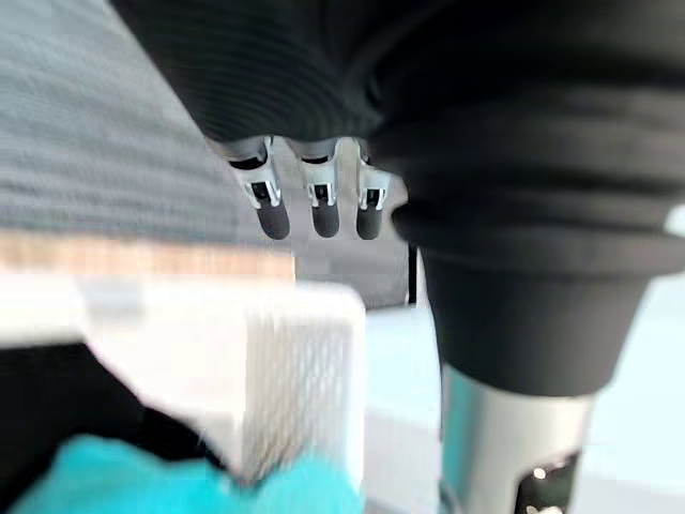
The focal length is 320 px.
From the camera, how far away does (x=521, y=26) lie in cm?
4.8

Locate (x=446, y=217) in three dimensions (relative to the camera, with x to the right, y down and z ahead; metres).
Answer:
(0.019, -0.010, 0.066)

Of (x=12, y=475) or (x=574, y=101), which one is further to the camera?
(x=12, y=475)

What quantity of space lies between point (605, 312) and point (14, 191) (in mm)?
729

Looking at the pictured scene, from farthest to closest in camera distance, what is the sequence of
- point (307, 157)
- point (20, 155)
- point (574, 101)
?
1. point (20, 155)
2. point (307, 157)
3. point (574, 101)

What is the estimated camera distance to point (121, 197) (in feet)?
2.000

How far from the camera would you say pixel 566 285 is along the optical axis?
0.207ft

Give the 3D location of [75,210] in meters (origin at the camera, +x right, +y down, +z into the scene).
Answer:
(-0.477, -0.098, 0.560)

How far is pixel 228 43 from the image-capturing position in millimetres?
67

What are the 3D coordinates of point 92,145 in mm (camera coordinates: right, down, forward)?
(-457, -215, 571)

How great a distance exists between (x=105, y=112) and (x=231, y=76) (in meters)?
0.697

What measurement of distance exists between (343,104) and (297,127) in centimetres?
1.9

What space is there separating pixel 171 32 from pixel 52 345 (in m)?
0.209

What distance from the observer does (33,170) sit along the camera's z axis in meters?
0.514

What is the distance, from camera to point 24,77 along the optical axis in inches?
19.61

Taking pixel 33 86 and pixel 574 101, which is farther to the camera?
pixel 33 86

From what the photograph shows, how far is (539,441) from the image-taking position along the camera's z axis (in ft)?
0.260

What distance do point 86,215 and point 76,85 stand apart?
22.2cm

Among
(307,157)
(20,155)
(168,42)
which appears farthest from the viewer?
(20,155)

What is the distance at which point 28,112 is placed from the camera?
504 mm

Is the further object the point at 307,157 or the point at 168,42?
the point at 307,157

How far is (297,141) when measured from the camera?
0.348ft
